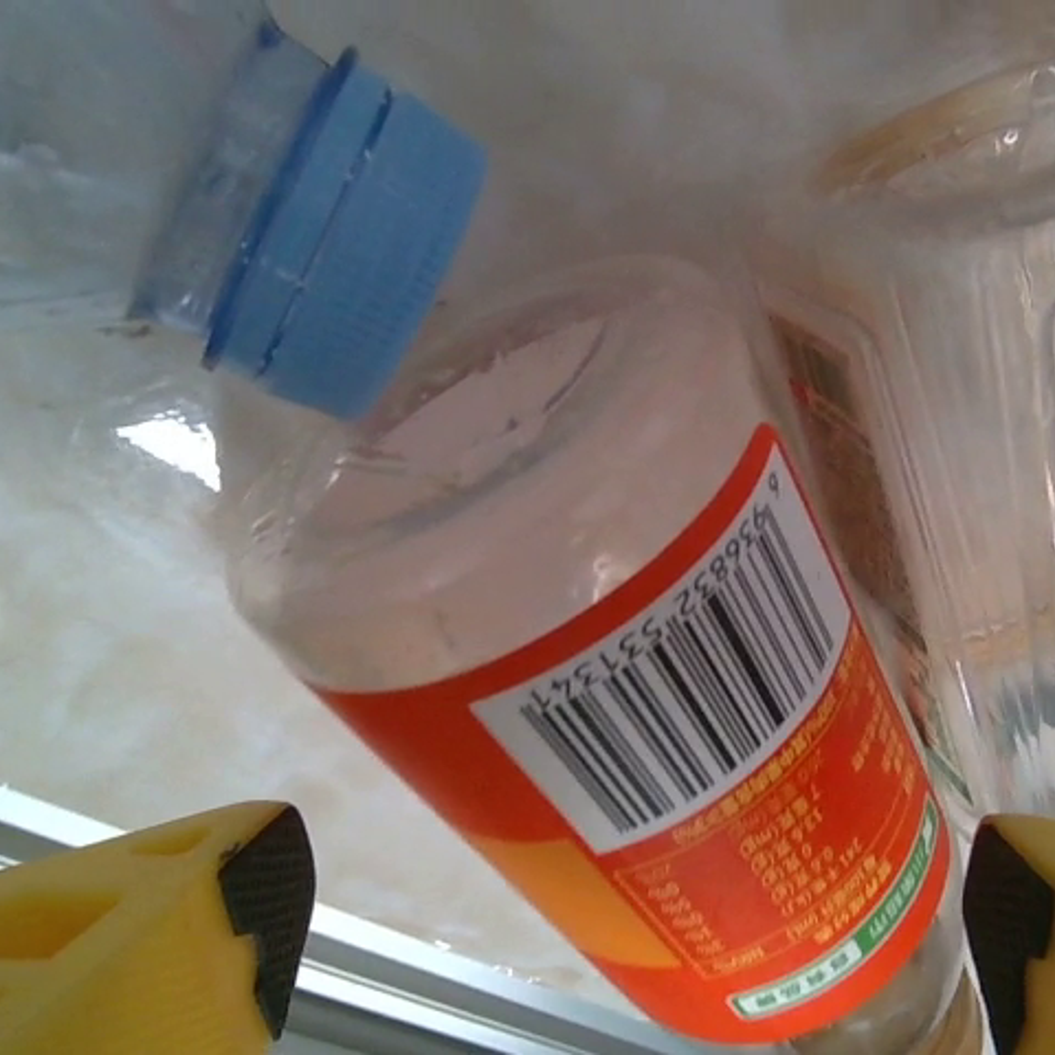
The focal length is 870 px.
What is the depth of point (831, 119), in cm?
11.8
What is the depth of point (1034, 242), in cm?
13.2
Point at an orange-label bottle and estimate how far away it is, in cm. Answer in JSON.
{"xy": [686, 770], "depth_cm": 8.0}
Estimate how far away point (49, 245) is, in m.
0.105
